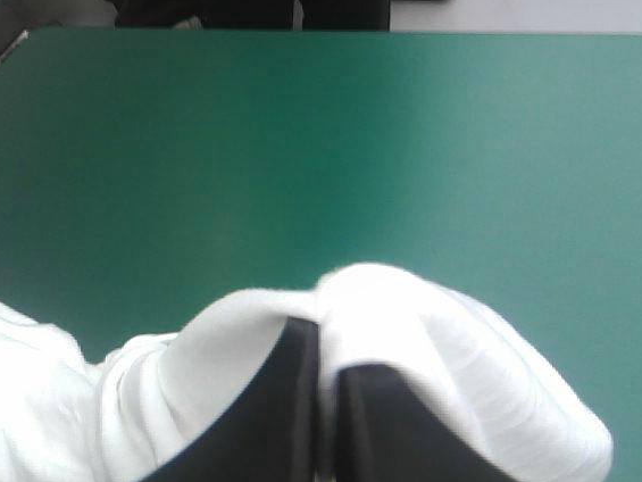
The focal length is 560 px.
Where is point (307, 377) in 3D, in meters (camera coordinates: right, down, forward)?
(-0.002, 0.022, 0.092)

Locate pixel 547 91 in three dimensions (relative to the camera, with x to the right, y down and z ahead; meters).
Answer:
(0.265, -0.175, 0.653)

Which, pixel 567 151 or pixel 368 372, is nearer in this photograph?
pixel 368 372

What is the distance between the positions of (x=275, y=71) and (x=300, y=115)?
0.353ft

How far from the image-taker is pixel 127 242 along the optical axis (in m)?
0.645

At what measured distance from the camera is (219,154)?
27.66 inches

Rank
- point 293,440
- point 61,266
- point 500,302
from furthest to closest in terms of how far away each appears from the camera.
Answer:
1. point 61,266
2. point 500,302
3. point 293,440

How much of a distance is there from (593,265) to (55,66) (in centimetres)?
83.4

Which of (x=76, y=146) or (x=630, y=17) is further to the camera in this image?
(x=630, y=17)

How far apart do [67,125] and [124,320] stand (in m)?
0.359

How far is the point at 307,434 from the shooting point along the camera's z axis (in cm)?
7.7

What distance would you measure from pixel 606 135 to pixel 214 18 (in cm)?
82.4

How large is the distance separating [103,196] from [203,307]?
0.229 m

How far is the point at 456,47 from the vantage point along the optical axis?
732mm

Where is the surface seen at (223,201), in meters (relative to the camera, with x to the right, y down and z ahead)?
(-0.114, -0.046, 0.653)

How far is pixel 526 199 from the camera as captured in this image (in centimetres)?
57.3

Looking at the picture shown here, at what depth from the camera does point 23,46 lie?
0.954 m

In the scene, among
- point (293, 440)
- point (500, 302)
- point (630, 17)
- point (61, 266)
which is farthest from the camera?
point (630, 17)

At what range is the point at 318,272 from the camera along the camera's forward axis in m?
0.573

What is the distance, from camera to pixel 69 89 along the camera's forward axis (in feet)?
2.784

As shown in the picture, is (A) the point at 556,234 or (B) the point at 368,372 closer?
(B) the point at 368,372

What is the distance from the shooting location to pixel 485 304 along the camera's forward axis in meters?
0.518

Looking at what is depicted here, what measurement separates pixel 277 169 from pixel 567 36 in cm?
40.3
